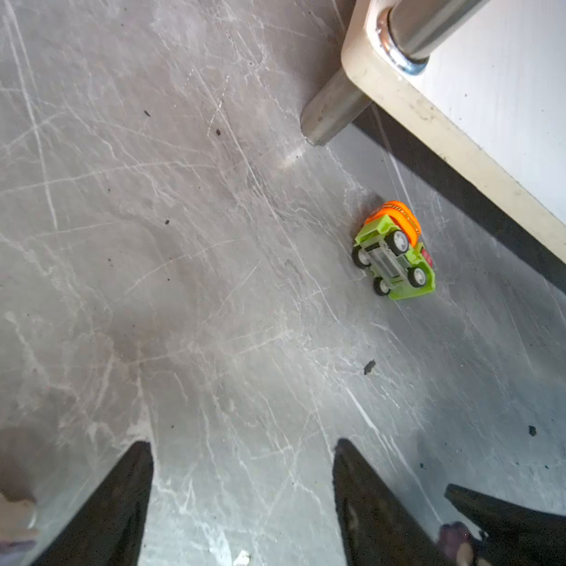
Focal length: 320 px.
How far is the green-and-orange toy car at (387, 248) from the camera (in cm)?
18.4
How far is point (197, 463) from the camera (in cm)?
14.0
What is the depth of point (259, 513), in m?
0.148
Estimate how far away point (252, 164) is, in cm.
17.9
